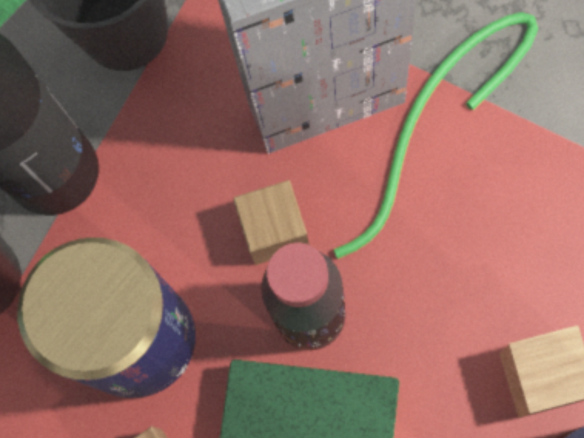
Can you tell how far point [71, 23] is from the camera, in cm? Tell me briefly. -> Roughly 56.9 cm.
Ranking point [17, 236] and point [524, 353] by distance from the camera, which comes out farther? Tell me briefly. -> Point [17, 236] is more distant.
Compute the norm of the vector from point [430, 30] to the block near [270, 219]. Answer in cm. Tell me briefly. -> 17.5 cm
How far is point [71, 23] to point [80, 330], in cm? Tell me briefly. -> About 18.3 cm, straight-line.
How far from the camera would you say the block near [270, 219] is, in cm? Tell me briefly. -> Somewhere near 58.0 cm.
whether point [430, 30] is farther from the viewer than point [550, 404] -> Yes.
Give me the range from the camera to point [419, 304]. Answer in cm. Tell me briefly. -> It's 59.5 cm away.
